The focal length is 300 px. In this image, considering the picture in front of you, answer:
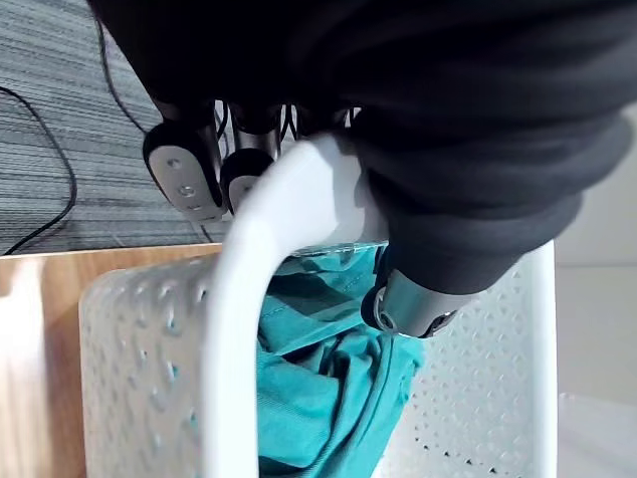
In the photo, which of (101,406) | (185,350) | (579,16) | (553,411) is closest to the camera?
(579,16)

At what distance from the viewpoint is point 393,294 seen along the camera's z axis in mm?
87

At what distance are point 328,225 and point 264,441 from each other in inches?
4.42

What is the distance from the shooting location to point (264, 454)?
12.9 centimetres

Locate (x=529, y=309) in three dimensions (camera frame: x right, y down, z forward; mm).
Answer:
(129, 43, 181)

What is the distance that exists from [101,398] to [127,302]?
37 mm

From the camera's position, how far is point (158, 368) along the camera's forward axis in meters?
0.067

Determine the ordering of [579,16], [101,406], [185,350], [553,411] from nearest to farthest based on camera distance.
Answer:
[579,16] < [185,350] < [101,406] < [553,411]

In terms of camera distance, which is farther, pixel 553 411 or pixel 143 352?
pixel 553 411

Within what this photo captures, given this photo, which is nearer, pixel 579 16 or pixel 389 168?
pixel 579 16

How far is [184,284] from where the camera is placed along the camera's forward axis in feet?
0.202

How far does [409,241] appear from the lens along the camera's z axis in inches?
2.64

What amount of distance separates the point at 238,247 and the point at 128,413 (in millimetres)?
64

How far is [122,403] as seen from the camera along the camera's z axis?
8.4 cm

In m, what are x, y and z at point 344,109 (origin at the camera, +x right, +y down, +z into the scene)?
(0.006, -0.029, 0.068)

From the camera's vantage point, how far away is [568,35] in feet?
0.119

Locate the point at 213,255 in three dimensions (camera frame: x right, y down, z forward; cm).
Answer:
(-2.2, 0.4, 6.5)

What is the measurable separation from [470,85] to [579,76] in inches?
0.52

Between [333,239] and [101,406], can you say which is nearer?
[333,239]

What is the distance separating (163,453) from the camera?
2.50 inches

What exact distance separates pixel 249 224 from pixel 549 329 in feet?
0.667

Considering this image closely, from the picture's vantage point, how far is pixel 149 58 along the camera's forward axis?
68 mm

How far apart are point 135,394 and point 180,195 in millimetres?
61
